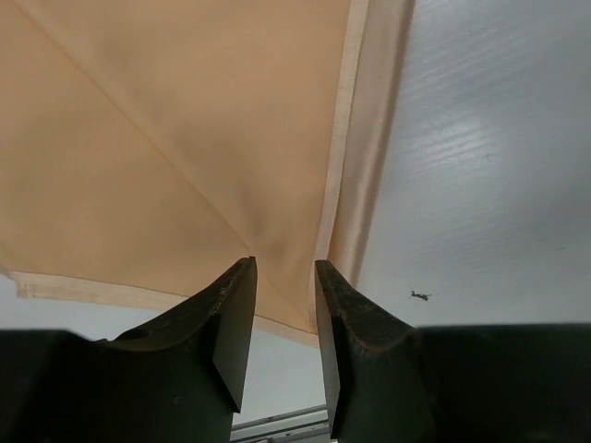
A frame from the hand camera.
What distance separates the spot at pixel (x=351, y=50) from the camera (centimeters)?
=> 17.5 cm.
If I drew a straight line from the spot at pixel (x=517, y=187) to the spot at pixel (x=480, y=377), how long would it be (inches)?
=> 7.9 in.
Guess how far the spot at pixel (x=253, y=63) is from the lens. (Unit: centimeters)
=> 18.1 cm.
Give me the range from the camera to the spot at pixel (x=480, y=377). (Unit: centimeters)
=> 3.1 cm.
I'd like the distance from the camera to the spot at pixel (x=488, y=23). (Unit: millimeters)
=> 168 mm.
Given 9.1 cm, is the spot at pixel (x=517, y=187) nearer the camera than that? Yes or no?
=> No.
